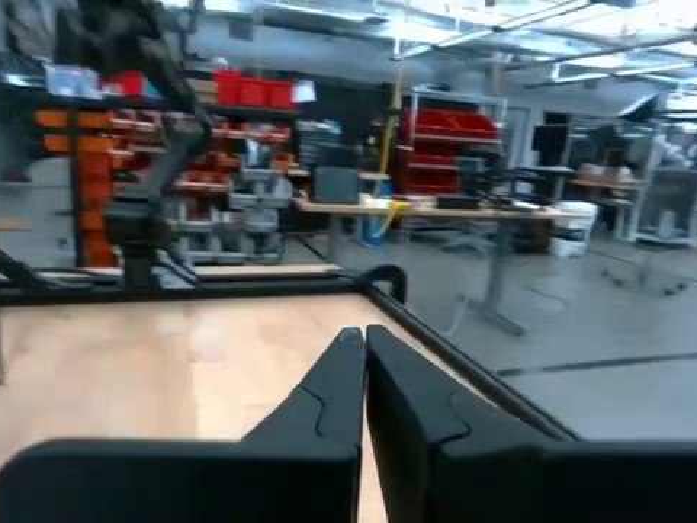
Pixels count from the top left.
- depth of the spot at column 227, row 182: 90.7 inches
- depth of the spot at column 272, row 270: 34.5 inches
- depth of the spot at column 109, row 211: 26.3 inches
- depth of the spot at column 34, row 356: 19.7 inches
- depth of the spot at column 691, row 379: 101.1 inches
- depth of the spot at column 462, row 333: 113.7 inches
